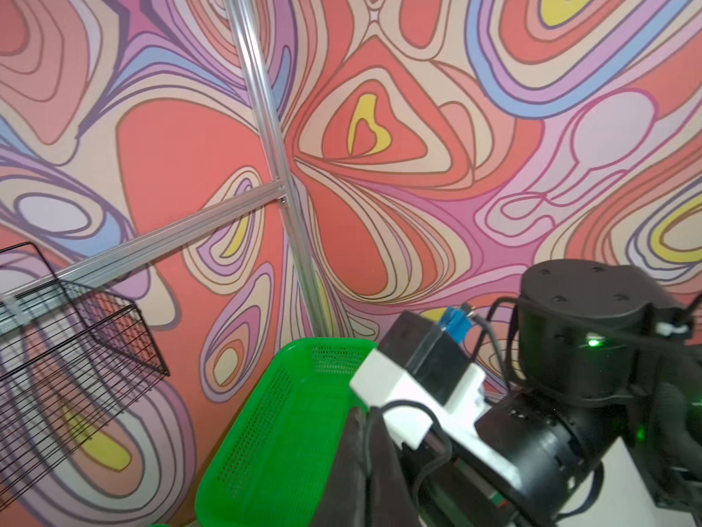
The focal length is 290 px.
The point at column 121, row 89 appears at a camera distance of 16.7 inches.
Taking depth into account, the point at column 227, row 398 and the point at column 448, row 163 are 23.7 inches apart.
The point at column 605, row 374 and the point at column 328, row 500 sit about 7.3 inches from each other.
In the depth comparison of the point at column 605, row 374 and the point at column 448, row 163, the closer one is the point at column 605, row 374.
